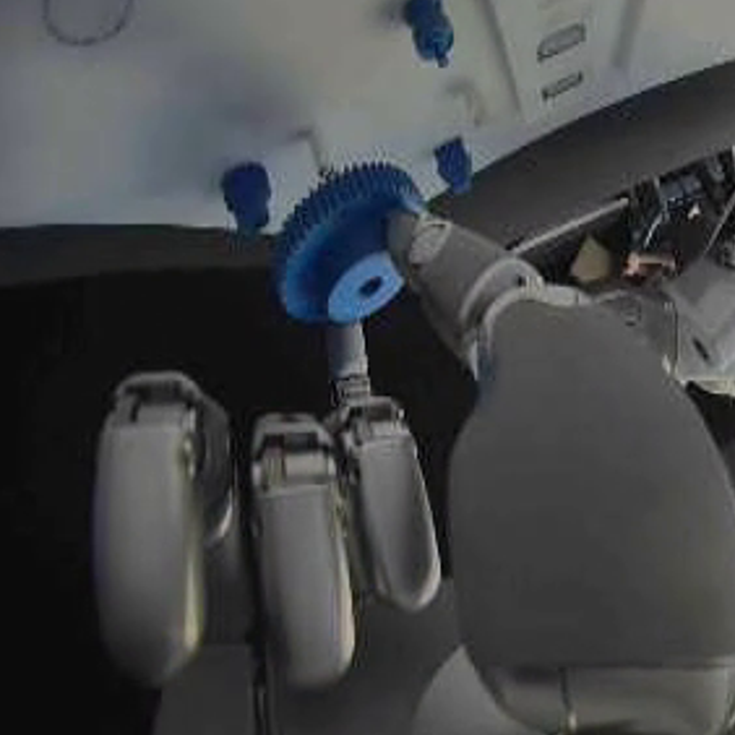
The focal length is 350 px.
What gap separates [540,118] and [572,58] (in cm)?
6.8

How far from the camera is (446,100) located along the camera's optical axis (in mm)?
159

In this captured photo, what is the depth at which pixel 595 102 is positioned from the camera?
178mm

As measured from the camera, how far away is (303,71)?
0.379 feet

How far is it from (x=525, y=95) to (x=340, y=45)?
0.351 feet

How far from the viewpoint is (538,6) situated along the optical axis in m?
0.097

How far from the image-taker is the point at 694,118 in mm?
220

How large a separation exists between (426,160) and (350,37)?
117mm

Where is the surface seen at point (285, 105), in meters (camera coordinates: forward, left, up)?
(0.129, 0.037, 0.085)

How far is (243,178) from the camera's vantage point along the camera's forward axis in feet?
0.495

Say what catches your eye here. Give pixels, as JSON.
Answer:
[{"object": "gear", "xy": [340, 248]}]

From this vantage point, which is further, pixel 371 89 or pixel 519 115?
pixel 519 115

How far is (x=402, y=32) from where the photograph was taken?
0.111 m

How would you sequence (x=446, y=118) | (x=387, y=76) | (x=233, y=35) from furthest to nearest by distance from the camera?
(x=446, y=118) → (x=387, y=76) → (x=233, y=35)

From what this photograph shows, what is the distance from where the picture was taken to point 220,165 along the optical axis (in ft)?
0.476

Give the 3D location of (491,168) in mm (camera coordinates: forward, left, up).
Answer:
(260, -97, 134)

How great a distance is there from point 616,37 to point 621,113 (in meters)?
0.119
